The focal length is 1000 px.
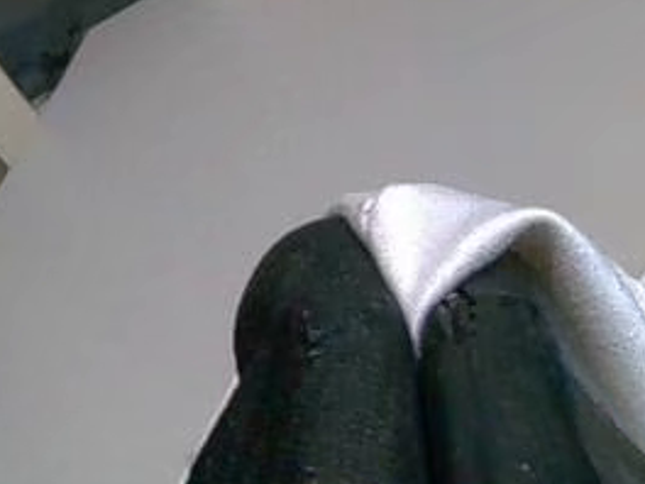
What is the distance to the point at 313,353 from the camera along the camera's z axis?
0.07 m

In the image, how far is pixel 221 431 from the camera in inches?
2.87

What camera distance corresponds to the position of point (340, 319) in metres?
0.07

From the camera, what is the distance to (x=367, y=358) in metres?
0.07

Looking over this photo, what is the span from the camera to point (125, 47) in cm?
83.7

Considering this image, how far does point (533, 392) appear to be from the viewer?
69 millimetres

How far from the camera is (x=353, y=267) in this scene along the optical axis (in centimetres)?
8.2
